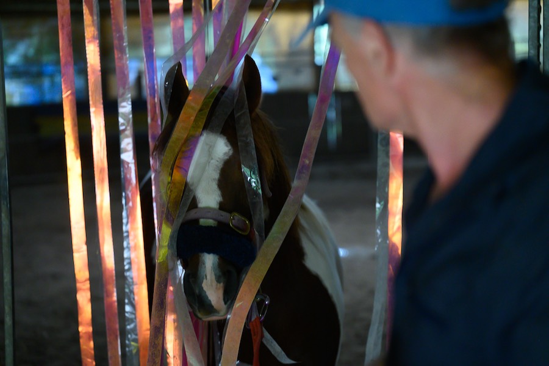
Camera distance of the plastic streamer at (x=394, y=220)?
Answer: Around 2.2 m
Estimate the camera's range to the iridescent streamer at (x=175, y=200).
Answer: Around 2.0 m
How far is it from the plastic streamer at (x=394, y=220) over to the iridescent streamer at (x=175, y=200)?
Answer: Around 0.6 m
